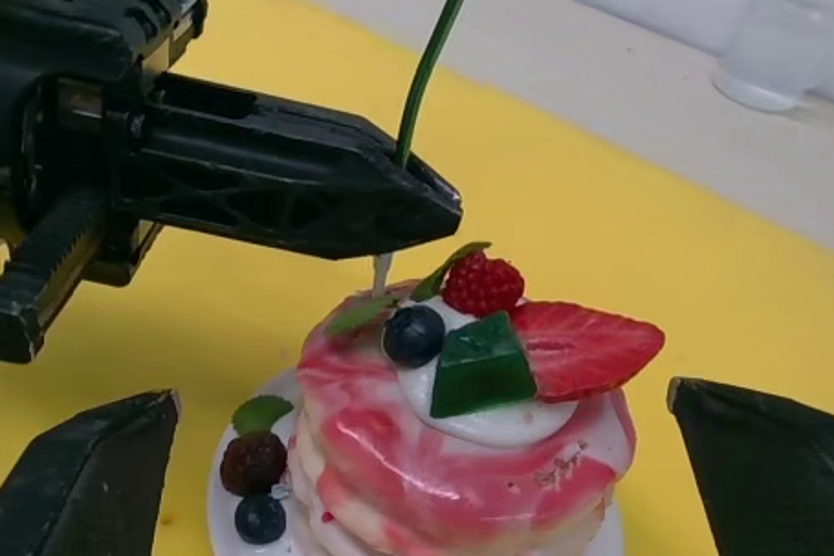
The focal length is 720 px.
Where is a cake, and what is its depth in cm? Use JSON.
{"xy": [462, 444], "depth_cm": 15.8}
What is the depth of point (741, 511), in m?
0.09
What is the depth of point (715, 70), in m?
0.58
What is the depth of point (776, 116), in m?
0.54
